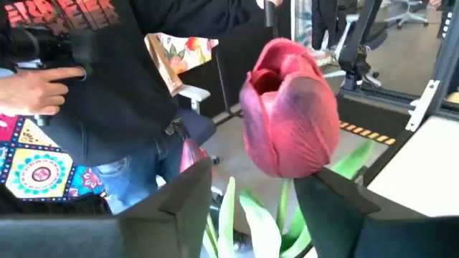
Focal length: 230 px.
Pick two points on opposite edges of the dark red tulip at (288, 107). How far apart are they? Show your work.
Physical size: about 5.0 cm
Edges: (282, 38), (296, 178)
Apparent size = sqrt((296 - 282)^2 + (178 - 38)^2) = 141 px
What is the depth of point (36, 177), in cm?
135.7
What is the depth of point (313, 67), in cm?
8.0
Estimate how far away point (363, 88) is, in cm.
86.1
